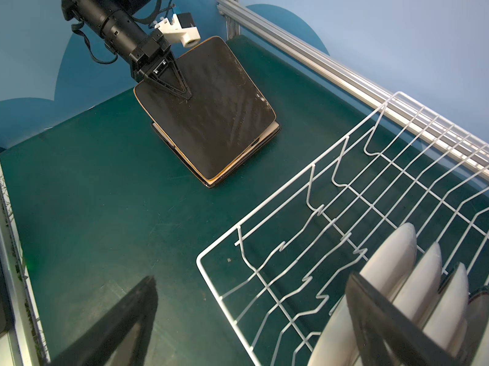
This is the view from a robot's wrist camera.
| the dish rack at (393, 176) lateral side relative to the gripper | Right. |
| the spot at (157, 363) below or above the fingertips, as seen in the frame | Below. |
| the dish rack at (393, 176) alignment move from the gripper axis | 0.298m to the right and 0.115m down. |
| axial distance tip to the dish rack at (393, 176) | 0.296m. |
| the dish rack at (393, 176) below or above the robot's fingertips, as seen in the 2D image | Above. |
